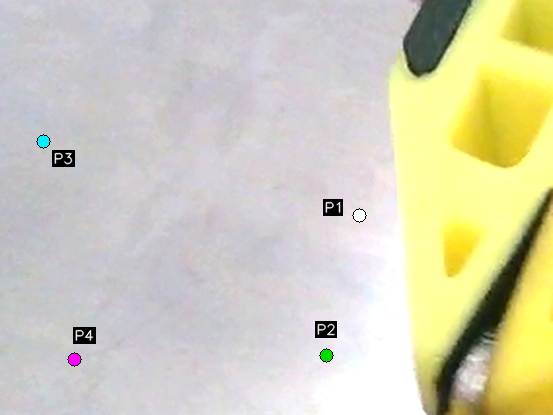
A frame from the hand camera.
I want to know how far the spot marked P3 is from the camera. around 40.9 centimeters
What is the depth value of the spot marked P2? around 37.1 centimeters
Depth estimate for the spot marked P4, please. around 33.4 centimeters
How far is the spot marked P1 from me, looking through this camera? around 44.1 centimeters
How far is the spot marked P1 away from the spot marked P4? around 18.1 centimeters
